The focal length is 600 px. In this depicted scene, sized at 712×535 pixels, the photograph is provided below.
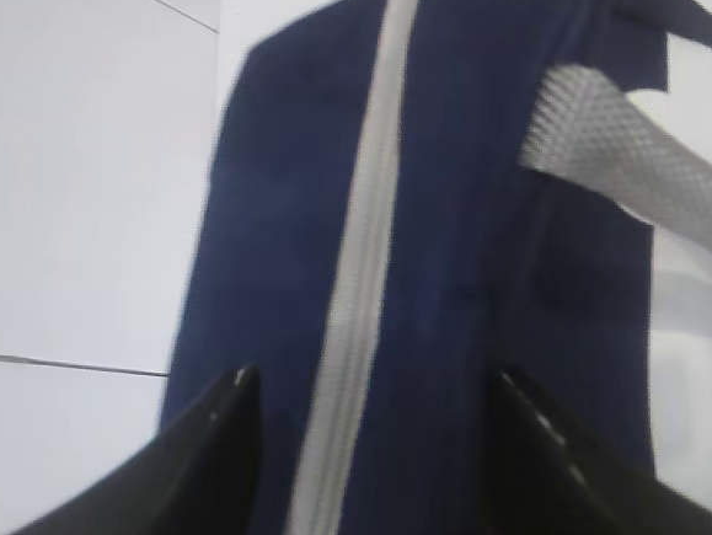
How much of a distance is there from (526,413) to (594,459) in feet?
0.044

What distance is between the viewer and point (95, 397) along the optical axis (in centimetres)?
50.1

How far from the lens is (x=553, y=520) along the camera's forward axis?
0.081 meters

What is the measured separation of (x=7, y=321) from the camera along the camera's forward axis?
0.463 meters

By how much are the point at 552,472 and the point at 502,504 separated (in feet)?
0.086

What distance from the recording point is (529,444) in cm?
9.1

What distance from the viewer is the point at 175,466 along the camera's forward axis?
0.082m

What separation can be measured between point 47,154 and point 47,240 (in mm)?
72

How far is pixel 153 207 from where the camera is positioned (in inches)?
21.78

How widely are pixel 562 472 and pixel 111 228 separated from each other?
0.509m

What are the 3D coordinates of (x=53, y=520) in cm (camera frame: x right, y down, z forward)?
(-3.4, 2.9, 7.0)

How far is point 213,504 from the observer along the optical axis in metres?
0.091

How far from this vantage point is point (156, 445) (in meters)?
0.088

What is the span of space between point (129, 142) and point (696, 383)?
500 millimetres

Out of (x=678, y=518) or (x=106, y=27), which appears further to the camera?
(x=106, y=27)

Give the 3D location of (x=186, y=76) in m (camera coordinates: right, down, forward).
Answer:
(-0.168, -0.189, 0.598)

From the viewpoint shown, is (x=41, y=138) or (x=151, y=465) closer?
(x=151, y=465)

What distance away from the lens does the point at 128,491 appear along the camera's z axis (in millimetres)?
77

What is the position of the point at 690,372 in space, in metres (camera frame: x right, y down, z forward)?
(0.099, 0.031, 0.181)

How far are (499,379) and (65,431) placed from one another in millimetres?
465

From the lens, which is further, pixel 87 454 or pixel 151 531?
pixel 87 454
